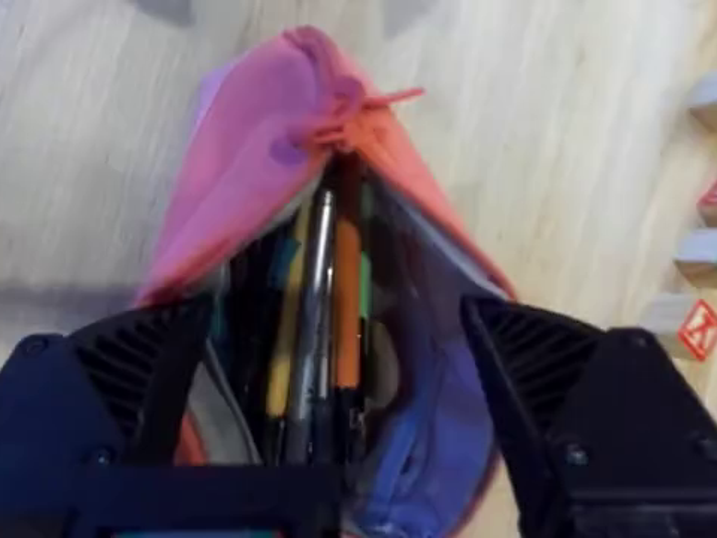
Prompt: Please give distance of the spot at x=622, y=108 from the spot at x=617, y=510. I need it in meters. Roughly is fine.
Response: About 0.30 m

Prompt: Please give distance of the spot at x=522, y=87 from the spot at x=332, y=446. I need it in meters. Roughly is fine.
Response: About 0.22 m

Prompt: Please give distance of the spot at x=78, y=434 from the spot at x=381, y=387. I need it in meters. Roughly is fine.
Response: About 0.15 m

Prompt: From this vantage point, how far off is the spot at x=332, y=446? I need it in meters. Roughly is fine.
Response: About 0.24 m

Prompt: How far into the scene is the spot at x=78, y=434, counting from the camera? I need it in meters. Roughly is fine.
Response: About 0.12 m

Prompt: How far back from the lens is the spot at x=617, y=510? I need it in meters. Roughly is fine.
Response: About 0.11 m

